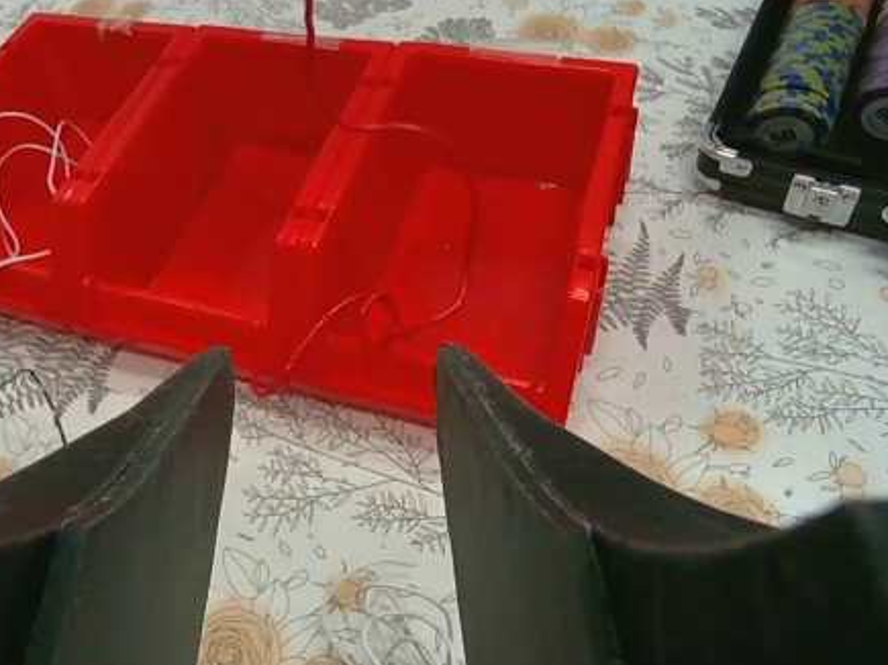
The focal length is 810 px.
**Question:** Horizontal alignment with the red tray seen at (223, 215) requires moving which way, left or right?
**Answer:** Left.

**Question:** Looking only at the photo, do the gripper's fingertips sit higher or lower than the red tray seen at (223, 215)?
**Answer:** Lower.

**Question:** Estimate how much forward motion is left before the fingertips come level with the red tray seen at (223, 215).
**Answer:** Around 239 mm.

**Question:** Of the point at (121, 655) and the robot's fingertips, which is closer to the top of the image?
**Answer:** The robot's fingertips.

